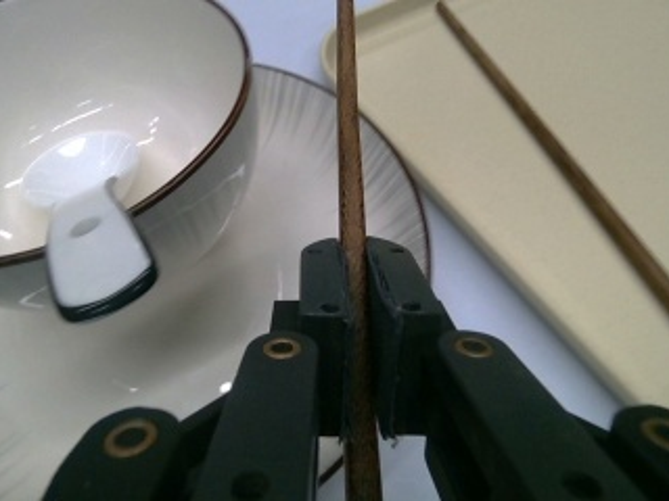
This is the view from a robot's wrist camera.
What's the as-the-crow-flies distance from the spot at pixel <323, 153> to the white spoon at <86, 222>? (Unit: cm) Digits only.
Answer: 11.4
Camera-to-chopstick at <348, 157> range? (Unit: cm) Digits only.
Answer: 11.5
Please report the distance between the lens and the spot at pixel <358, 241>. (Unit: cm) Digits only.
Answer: 10.2
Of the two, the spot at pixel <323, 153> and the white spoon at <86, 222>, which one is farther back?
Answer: spot at pixel <323, 153>
